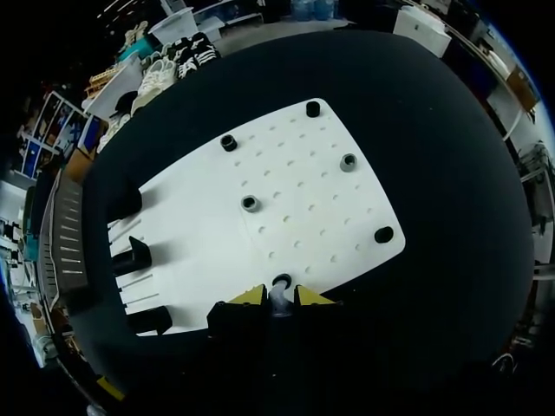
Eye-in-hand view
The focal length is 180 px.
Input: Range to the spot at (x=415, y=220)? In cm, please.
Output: 12.7 centimetres or so.
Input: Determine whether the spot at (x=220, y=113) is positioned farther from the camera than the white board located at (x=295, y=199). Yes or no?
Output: yes
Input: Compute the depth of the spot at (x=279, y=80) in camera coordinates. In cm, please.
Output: The spot at (x=279, y=80) sits about 17.0 centimetres away.
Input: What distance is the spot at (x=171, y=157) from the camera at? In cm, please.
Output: I'd estimate 17.0 centimetres.
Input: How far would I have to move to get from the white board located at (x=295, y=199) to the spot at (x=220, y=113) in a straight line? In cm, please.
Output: Best guess: 13.2 centimetres.
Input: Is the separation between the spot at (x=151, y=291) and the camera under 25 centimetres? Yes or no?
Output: yes
